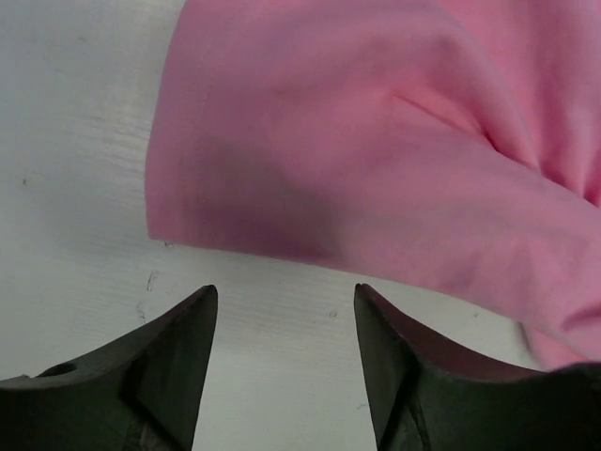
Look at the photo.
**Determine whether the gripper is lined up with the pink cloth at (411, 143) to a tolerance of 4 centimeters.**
No

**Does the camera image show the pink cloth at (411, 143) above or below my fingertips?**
Above

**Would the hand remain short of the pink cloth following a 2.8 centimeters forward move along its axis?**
Yes

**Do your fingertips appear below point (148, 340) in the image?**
No

